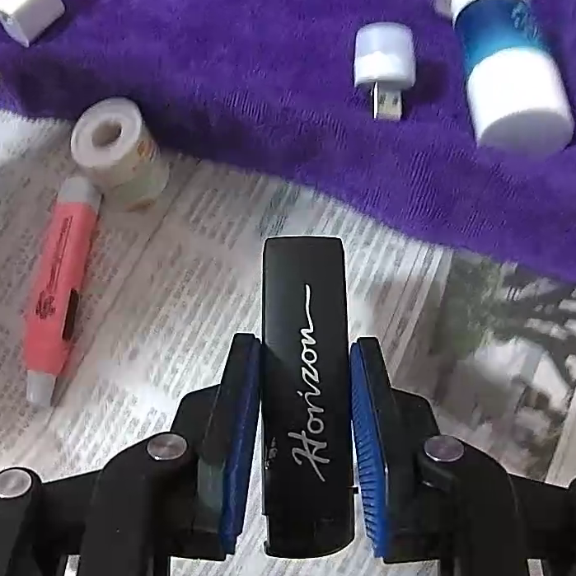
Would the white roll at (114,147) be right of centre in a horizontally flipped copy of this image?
yes
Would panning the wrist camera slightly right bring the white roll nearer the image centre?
no
